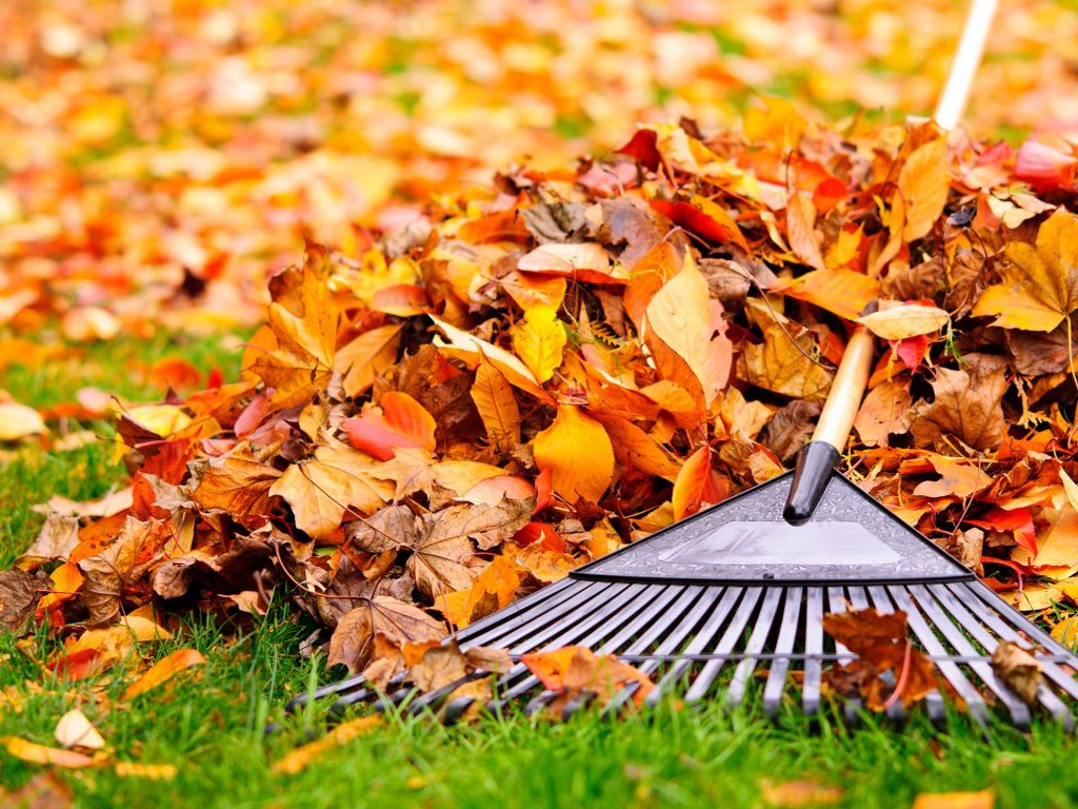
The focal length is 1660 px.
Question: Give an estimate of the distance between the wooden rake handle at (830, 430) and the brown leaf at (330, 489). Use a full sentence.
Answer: A straight line from the wooden rake handle at (830, 430) to the brown leaf at (330, 489) would be 0.43 m long.

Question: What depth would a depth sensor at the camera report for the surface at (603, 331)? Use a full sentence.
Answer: The surface at (603, 331) has a depth from the camera of 1.52 m.

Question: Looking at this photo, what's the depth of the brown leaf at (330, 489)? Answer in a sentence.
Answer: The distance between the camera and the brown leaf at (330, 489) comes out to 1.41 m.

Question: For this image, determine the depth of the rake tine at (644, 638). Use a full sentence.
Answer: In this image, the depth of the rake tine at (644, 638) is roughly 1.26 m.

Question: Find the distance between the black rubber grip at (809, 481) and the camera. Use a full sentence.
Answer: The estimated depth of the black rubber grip at (809, 481) from the camera is 1.36 m.

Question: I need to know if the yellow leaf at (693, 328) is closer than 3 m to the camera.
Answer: Yes.

